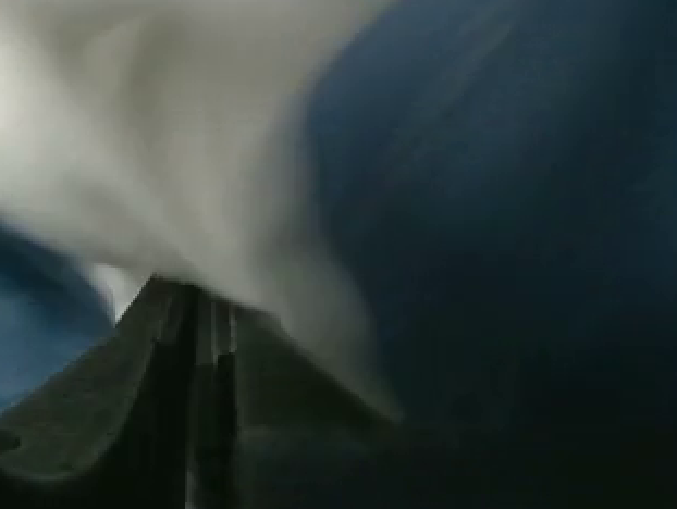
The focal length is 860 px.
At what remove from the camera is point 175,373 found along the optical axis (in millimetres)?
93

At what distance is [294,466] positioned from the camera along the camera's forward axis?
3.5cm

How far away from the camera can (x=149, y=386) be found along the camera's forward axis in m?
0.091

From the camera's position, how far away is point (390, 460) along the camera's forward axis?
35 millimetres

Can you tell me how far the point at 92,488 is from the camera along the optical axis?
0.042 meters

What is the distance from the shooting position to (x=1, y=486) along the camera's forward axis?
0.034 metres

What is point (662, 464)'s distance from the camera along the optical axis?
0.037m

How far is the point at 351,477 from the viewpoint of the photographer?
3.5cm

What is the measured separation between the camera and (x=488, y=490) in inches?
1.39
